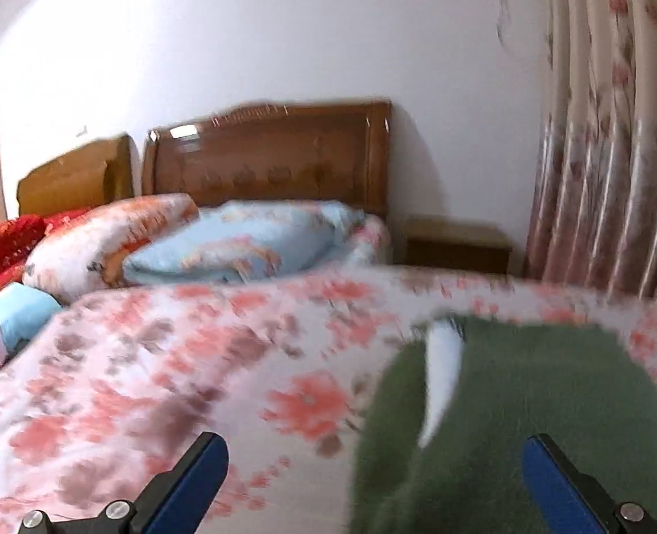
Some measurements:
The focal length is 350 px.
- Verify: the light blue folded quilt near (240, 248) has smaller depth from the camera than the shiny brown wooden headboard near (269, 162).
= yes
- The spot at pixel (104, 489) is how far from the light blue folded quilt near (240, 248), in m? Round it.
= 0.74
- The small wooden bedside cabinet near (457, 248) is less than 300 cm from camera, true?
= yes
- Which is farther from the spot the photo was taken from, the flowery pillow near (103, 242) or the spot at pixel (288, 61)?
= spot at pixel (288, 61)
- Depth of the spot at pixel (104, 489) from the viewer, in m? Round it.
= 0.18
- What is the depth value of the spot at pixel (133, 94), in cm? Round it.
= 194
